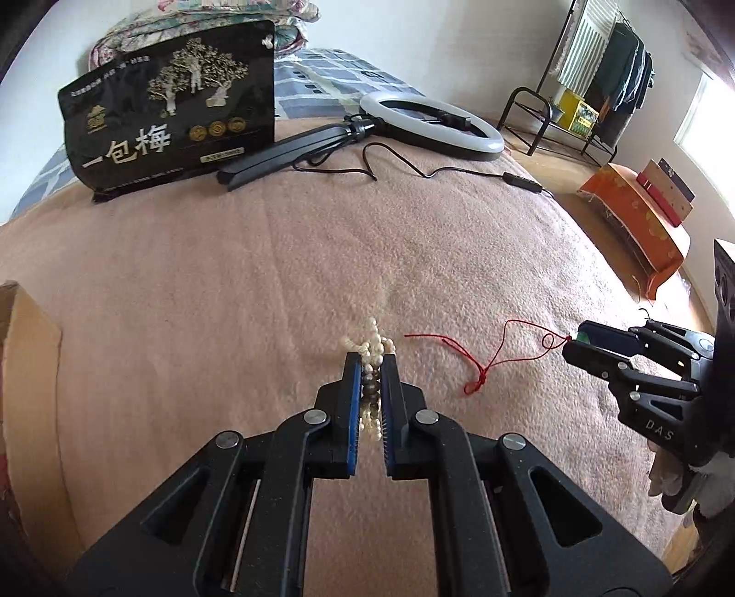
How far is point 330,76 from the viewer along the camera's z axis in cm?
57.3

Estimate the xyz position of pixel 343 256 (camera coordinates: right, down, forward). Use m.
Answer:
(-0.018, -0.024, 0.209)

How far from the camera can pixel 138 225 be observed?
0.190 metres

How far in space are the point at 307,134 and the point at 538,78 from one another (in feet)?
7.451

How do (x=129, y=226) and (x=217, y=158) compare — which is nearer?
(x=129, y=226)

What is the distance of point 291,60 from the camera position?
685mm

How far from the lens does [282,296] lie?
0.179 m

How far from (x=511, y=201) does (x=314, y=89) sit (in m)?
0.481

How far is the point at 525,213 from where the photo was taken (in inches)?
12.01

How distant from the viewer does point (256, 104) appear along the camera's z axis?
8.20 inches

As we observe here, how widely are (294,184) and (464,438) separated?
9.79 inches

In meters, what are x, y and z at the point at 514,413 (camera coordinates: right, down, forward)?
(0.096, 0.082, 0.156)

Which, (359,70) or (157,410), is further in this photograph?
(359,70)

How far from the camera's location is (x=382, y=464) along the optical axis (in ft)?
0.426

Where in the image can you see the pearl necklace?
[373, 349]

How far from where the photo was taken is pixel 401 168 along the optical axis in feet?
0.988

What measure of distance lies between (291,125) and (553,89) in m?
2.032

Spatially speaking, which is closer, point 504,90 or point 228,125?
point 228,125
